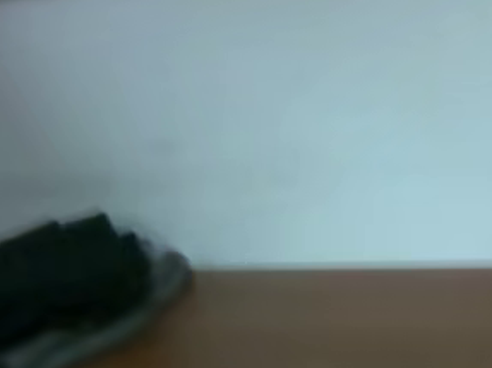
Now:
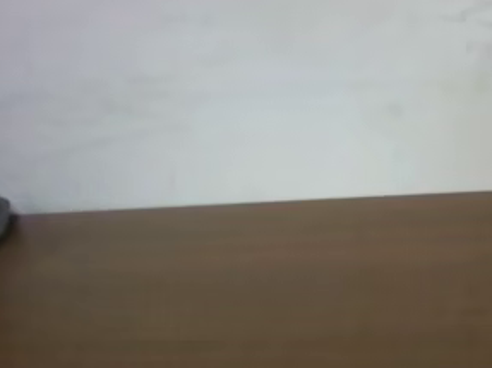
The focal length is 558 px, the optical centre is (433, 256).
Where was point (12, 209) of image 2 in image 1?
[190, 266]
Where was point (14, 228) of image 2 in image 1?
[191, 283]
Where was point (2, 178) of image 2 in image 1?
[187, 238]
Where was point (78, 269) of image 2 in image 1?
[242, 323]
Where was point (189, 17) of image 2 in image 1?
[349, 103]
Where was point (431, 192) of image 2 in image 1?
out of view
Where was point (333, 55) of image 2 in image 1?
[476, 134]
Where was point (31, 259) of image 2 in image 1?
[204, 311]
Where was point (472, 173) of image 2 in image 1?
out of view
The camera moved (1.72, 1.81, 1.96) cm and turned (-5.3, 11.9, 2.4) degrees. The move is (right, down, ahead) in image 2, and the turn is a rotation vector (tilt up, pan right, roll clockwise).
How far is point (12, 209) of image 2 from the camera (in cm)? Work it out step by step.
Same point in image 1: (190, 266)
Lens distortion: too large to triangulate
Estimated depth ≈ 66.4 cm
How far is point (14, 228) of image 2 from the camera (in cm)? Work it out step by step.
Same point in image 1: (191, 283)
Lens distortion: too large to triangulate
Estimated depth ≈ 63.7 cm
